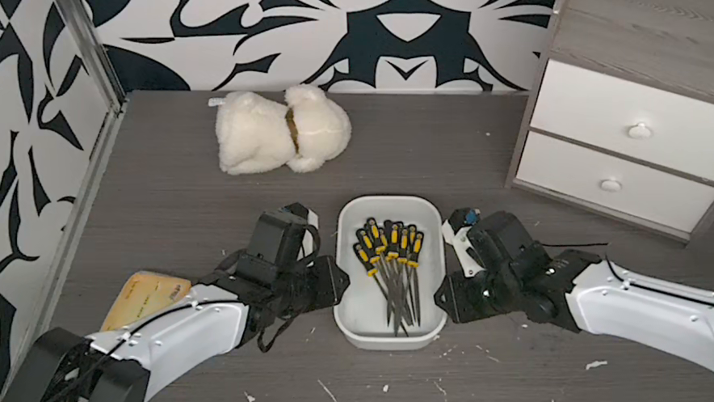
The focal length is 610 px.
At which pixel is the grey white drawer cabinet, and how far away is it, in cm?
(672, 53), 84.4 cm
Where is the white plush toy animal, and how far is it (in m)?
(255, 133), 1.010 m
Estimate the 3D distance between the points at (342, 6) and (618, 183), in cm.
56.7
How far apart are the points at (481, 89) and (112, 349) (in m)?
0.934
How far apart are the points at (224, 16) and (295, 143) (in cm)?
28.7
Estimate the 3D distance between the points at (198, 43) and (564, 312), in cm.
85.1
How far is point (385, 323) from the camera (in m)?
0.916
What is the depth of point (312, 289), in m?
0.795
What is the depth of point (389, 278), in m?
0.961
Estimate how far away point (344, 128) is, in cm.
107.0
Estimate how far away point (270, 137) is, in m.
1.024
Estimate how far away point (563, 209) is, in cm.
104.9
